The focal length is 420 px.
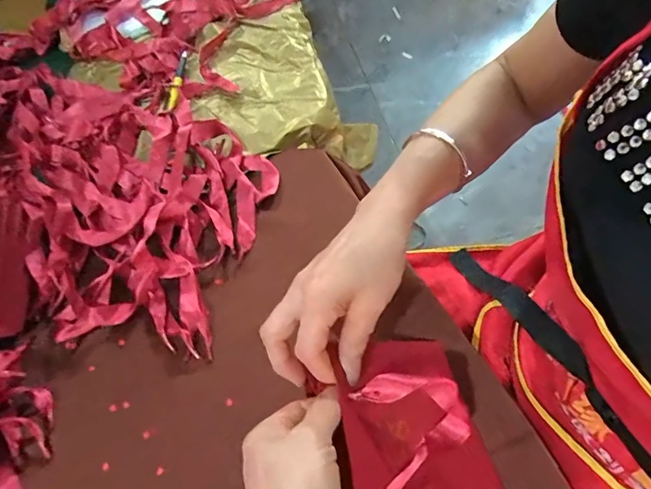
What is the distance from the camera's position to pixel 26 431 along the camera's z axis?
0.368m

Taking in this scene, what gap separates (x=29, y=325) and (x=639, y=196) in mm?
502

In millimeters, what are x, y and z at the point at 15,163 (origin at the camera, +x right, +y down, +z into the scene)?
(-387, -101, 517)

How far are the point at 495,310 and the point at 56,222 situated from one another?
0.471m

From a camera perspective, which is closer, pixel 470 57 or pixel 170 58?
pixel 170 58

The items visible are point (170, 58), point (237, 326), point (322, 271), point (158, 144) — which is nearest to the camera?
point (322, 271)

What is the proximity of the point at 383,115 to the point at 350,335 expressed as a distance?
1033 millimetres

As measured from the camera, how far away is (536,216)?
955 mm

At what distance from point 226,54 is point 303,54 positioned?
0.374 feet

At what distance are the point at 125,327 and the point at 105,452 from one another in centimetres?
10.9

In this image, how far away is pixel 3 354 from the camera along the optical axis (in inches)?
14.56

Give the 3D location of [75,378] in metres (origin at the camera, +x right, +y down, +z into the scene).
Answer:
(-0.231, 0.123, 0.387)

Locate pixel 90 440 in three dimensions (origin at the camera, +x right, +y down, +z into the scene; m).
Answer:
(-0.201, 0.167, 0.359)

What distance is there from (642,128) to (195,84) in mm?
495

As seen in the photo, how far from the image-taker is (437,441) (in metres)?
0.304

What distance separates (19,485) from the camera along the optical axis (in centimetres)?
34.5

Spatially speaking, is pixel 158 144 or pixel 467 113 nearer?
pixel 467 113

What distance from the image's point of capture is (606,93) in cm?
20.7

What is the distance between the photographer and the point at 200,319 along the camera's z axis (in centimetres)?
38.9

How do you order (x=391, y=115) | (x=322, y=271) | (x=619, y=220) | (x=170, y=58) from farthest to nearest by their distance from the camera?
(x=391, y=115) → (x=170, y=58) → (x=322, y=271) → (x=619, y=220)

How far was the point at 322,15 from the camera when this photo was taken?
1.482 m

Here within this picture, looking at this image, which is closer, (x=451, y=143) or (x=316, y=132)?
(x=451, y=143)

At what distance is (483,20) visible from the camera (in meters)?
1.352
